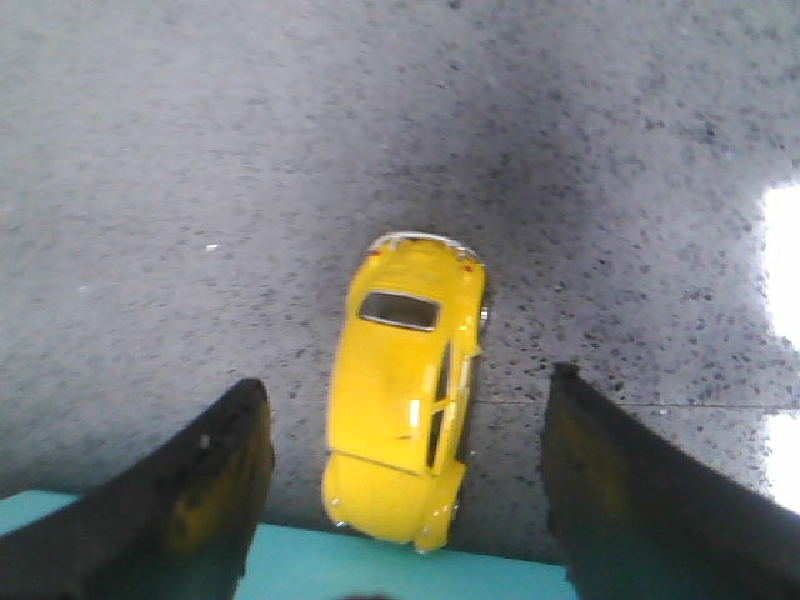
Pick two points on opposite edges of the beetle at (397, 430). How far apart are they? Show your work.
Physical size ≈ 9.9 cm
Edge pixels: (382, 538), (425, 234)
Size in the image = sqrt((425 - 382)^2 + (538 - 234)^2) = 307 px
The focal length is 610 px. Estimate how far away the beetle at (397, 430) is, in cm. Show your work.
Distance from the camera = focal length * physical size / size in the image = 610 * 9.9 / 307 = 19.7 cm
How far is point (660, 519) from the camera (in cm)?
7.1
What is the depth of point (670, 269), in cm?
19.1
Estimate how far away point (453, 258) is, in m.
0.199
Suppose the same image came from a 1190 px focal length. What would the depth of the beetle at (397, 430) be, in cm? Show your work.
Distance from the camera = focal length * physical size / size in the image = 1190 * 9.9 / 307 = 38.4 cm
